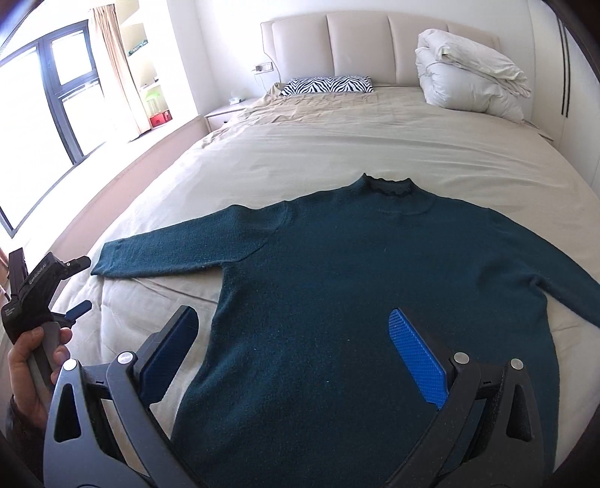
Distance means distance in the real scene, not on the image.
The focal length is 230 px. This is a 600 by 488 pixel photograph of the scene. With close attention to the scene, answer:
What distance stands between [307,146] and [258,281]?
435 millimetres

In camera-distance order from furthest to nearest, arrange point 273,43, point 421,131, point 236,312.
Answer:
point 273,43 > point 421,131 > point 236,312

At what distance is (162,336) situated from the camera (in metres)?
0.082

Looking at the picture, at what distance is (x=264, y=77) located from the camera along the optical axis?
1583 mm

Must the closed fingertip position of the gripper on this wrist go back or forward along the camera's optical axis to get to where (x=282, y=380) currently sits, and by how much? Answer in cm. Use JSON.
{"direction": "forward", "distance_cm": 7.1}

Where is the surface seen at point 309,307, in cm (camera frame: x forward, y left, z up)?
(25.8, -1.6, -7.6)

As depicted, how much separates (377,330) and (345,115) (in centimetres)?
82.8

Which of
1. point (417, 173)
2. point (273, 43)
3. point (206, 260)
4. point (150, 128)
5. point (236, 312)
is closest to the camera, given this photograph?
point (236, 312)

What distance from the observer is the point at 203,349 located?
24.0cm

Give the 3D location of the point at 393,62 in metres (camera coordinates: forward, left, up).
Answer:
(1.113, -0.665, 1.205)

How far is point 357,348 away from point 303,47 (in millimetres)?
1780

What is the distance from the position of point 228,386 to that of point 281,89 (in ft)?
5.291

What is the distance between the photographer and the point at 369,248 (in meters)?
0.306

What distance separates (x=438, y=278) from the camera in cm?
24.8

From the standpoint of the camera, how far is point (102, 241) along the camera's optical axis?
1.473ft

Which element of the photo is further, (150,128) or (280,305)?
(150,128)

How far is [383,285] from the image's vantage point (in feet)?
0.853

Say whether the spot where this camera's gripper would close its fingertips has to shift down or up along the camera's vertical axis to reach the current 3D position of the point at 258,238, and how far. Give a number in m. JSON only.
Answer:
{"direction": "up", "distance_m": 0.040}

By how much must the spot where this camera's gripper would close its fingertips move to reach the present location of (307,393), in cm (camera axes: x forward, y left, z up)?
(5.8, -1.1, -10.9)

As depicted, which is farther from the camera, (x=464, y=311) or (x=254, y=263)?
(x=254, y=263)

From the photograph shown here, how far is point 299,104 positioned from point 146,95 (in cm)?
173.3

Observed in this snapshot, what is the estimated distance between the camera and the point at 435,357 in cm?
6.8

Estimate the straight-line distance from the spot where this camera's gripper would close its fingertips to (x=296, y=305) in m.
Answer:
0.138

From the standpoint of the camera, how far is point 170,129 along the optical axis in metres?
1.479

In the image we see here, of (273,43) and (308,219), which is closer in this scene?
(308,219)

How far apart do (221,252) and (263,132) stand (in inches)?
22.41

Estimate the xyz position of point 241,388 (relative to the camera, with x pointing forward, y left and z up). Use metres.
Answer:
(0.199, 0.054, -0.152)
